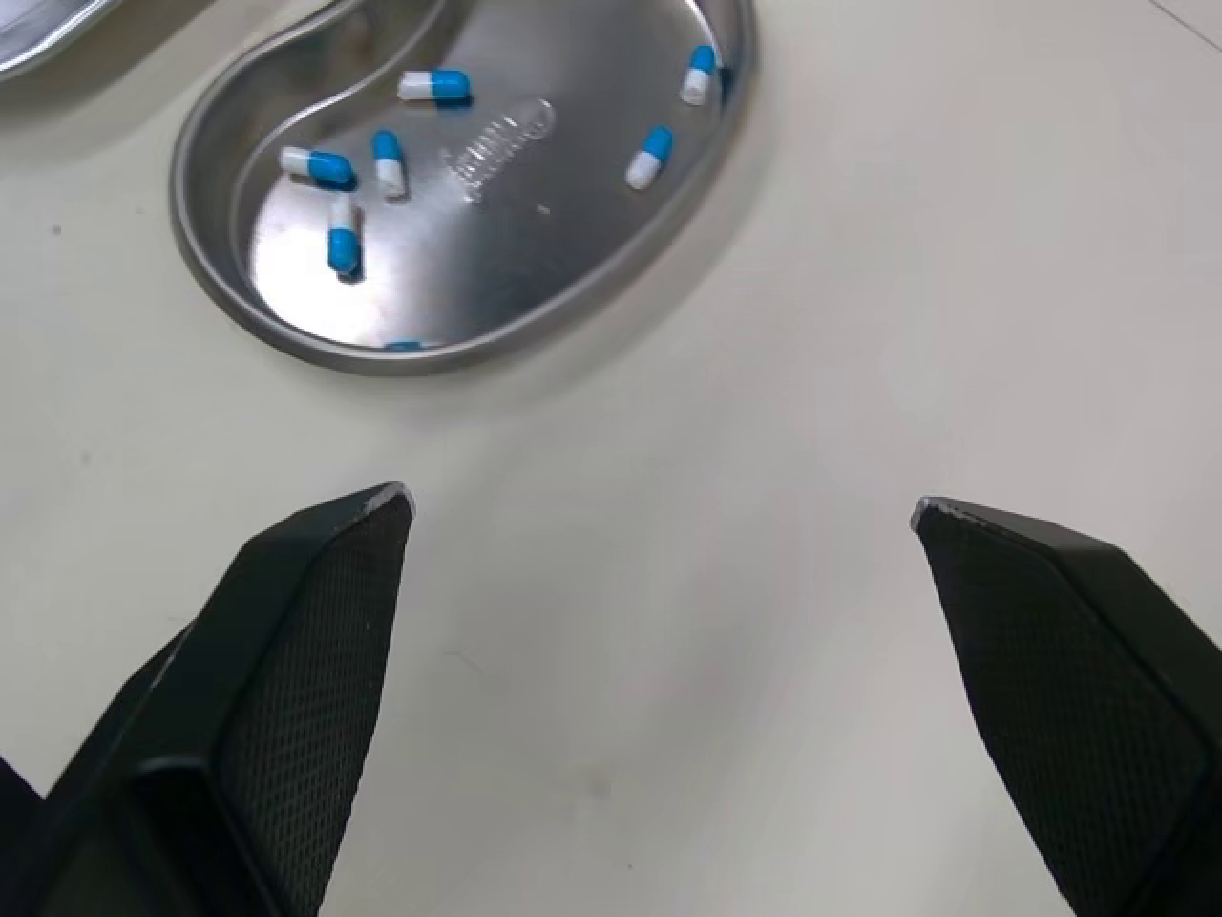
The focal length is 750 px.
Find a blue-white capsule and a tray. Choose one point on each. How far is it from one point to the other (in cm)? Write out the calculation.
Blue-white capsule: at (701, 67), depth ≈ 22.6 cm
Tray: at (503, 247), depth ≈ 21.3 cm
Offset in the image plane ≈ 8.3 cm
Depth offset = 22.6 - 21.3 = 1.3 cm
Straight-line distance = √(offset in the image plane² + depth offset²) = √(8.3² + 1.3²) = 8.4 cm
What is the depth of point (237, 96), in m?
0.198
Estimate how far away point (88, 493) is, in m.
0.197
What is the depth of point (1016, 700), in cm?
7.8
